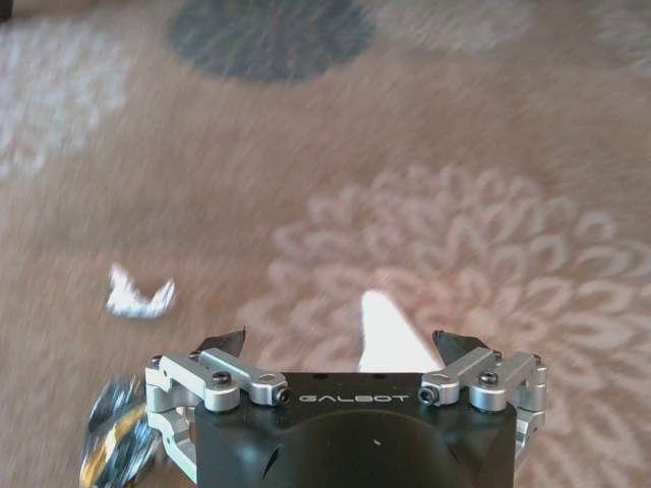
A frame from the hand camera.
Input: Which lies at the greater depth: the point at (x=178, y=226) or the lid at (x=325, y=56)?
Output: not in this picture
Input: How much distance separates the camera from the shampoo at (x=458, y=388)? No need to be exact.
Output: shampoo not visible
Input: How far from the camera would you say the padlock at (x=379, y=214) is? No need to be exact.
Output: not in view
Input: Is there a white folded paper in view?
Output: yes
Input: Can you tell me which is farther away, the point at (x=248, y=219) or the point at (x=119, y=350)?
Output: the point at (x=248, y=219)
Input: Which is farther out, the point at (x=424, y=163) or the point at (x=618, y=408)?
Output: the point at (x=424, y=163)
